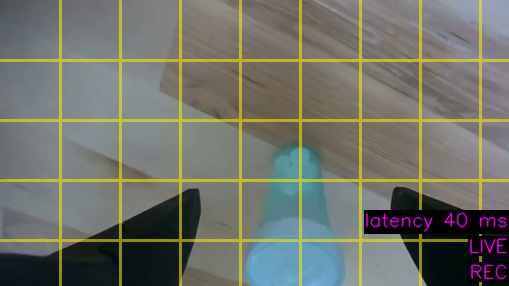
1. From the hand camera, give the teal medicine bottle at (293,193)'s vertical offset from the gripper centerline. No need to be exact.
up by 0.01 m
